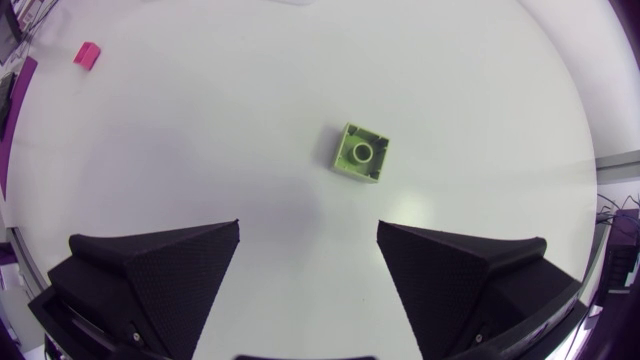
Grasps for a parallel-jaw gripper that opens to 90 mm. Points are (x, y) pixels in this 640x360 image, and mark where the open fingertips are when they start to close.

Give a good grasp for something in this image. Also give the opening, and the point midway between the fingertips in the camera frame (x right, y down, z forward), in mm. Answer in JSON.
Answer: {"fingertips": [[321, 141], [391, 169]], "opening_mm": 55, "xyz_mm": [33, -9, 159]}

